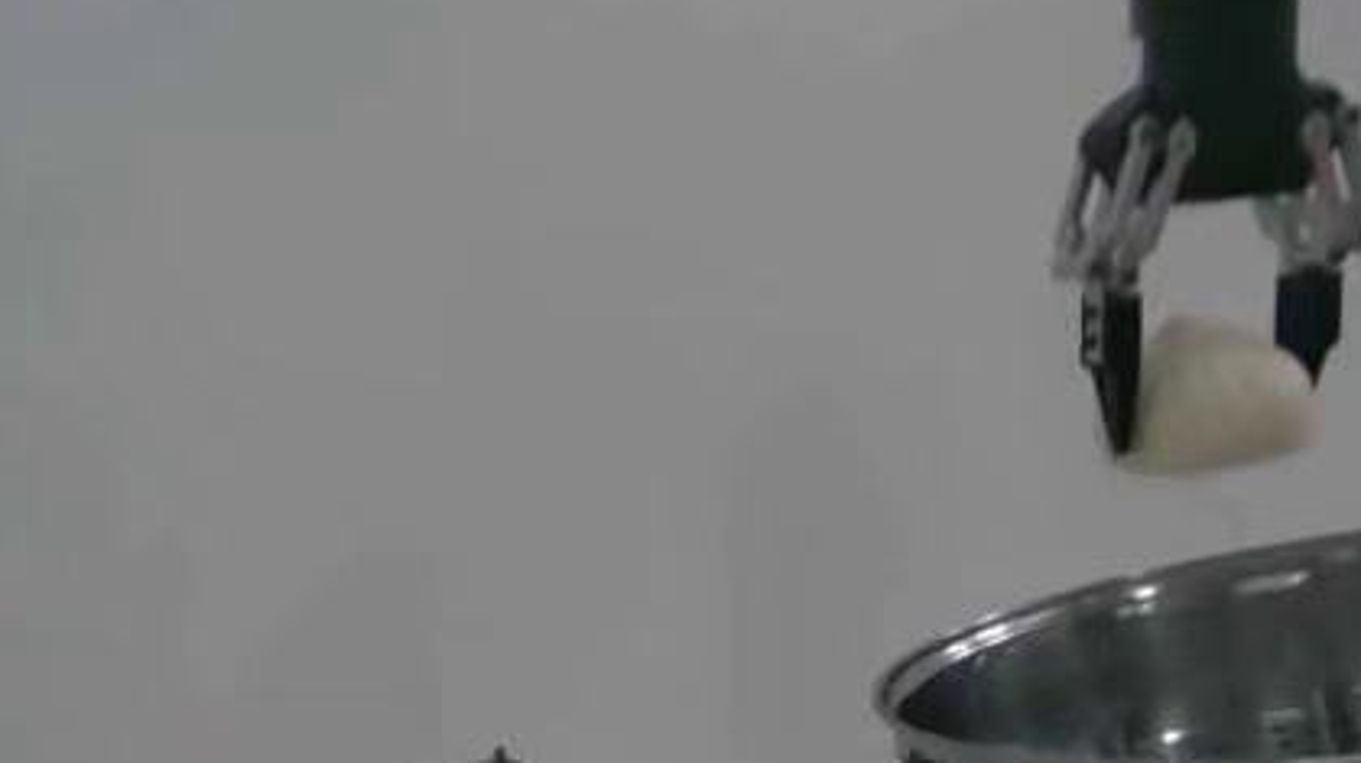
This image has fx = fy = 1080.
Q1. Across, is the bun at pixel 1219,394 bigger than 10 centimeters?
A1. no

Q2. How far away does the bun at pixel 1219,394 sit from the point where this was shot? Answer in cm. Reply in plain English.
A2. Roughly 38 centimeters from the viewpoint.

